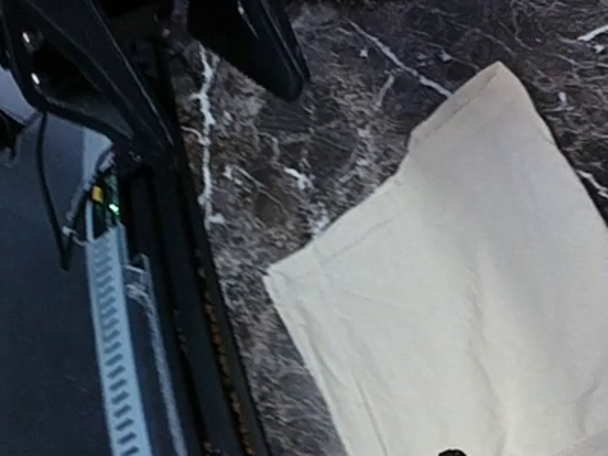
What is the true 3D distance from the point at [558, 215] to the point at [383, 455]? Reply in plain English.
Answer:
Around 157 mm.
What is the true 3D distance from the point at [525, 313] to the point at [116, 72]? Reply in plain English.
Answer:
Around 211 mm.
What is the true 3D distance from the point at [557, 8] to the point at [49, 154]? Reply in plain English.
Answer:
Around 585 mm.
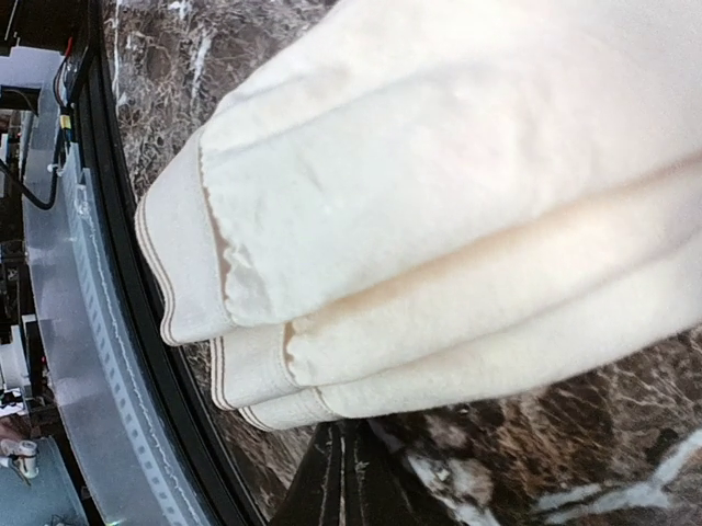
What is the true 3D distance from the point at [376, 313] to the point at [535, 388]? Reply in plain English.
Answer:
Around 33 mm.
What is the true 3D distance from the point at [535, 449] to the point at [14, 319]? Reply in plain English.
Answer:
Around 1059 mm.
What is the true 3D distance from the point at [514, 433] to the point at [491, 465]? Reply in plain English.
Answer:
Around 10 mm.
